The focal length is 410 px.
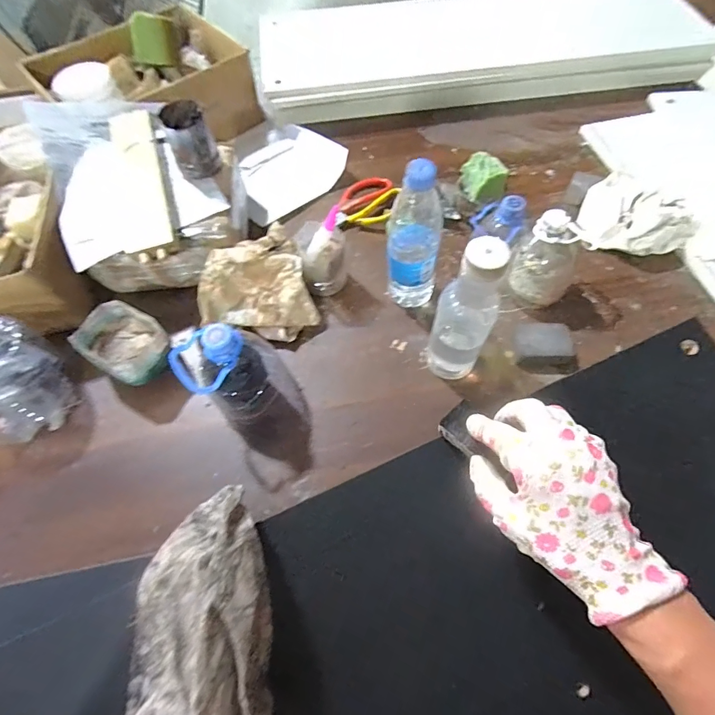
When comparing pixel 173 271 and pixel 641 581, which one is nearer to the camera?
pixel 641 581

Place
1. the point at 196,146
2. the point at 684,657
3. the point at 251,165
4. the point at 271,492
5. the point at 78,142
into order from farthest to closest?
the point at 251,165 → the point at 78,142 → the point at 196,146 → the point at 271,492 → the point at 684,657

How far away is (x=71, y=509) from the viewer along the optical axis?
0.47 m

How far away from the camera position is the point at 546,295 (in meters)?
0.54

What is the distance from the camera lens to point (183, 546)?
1.094ft

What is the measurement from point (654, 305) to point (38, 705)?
78.1 centimetres

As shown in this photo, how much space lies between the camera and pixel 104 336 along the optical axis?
0.54 m

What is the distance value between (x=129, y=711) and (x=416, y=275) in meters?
0.48

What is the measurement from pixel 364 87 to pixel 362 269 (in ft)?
1.23

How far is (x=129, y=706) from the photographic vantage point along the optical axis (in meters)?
0.27

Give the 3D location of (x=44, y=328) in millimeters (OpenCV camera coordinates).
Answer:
(-433, -41, 561)

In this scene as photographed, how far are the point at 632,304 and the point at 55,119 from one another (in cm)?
83.8

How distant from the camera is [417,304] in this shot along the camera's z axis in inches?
22.91

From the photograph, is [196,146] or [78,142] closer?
[196,146]

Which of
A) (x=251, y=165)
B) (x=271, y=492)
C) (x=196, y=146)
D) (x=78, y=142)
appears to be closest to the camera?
(x=271, y=492)

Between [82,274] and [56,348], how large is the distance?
10.2 centimetres

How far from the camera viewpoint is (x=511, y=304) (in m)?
0.58

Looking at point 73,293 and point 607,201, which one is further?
point 607,201

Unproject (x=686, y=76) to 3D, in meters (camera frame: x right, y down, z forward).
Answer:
(0.607, -0.518, 0.749)

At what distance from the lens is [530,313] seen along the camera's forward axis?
0.57 meters

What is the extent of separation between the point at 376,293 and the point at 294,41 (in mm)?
562

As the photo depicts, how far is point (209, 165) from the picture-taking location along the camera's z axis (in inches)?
21.89

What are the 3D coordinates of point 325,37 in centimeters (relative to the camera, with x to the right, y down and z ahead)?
(-6.6, -65.1, 82.5)
